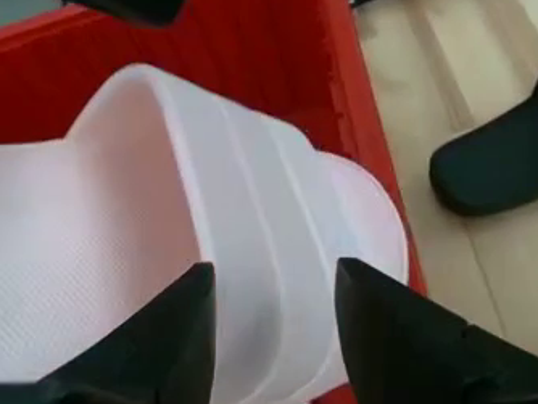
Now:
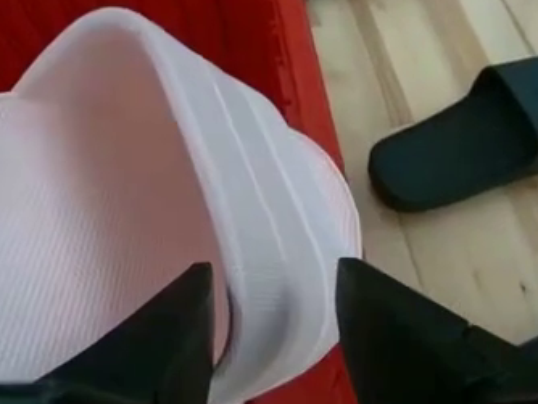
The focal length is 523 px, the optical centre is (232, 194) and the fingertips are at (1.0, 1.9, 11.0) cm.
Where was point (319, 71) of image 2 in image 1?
[369, 85]
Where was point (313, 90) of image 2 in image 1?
[362, 105]
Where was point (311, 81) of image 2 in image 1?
[361, 95]
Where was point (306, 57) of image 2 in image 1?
[356, 73]
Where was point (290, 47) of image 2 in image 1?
[340, 64]
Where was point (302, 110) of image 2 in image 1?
[353, 123]
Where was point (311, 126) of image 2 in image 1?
[362, 138]
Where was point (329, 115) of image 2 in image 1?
[379, 127]
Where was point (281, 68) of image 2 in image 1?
[332, 84]
